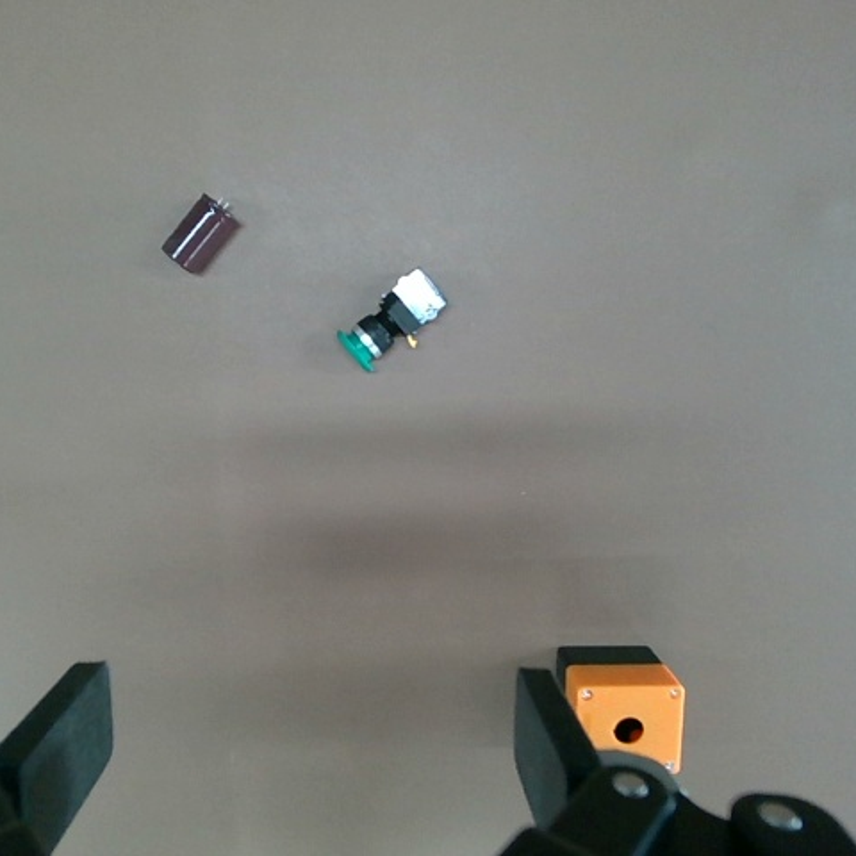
Question: Give a pixel on the dark cylinder, and its distance along the optical axis in m.
Answer: (204, 236), 0.49m

Question: Can you see a green-capped button?
Answer: yes

